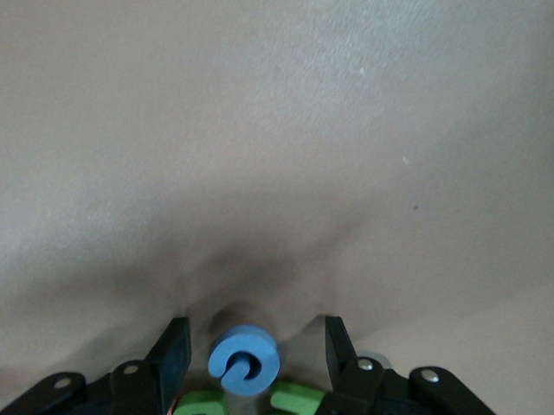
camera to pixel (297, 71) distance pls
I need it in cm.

Around 13.8 cm

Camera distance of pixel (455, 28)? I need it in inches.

Around 5.4 in

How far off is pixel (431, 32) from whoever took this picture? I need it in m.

Around 0.137 m

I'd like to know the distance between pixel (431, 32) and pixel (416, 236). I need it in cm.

Around 8.7 cm

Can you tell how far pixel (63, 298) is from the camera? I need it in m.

Around 0.154 m

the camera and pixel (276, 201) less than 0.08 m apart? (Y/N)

N

